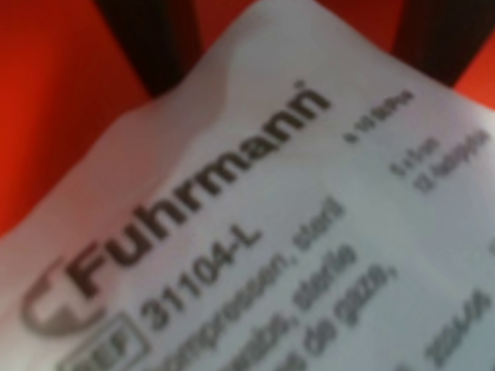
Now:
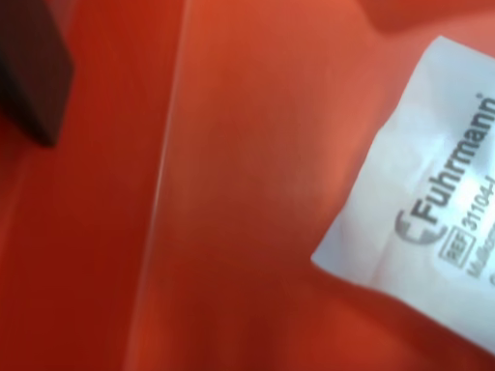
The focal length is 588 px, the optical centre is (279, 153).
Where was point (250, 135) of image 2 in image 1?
out of view
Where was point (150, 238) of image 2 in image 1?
out of view
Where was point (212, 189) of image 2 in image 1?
out of view
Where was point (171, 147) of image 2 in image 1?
out of view
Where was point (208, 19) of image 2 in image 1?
out of view
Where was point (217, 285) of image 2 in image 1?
out of view
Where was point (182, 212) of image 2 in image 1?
out of view
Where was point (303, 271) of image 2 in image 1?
out of view
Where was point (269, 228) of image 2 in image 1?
out of view
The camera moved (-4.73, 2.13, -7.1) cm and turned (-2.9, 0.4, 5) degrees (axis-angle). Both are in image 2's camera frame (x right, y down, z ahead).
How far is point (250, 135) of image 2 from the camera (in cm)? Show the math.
In image 1: out of view, so can't triangulate
Estimated depth ~ 16.5 cm
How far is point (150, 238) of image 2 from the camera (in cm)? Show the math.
In image 1: out of view, so can't triangulate
Estimated depth ~ 15.1 cm
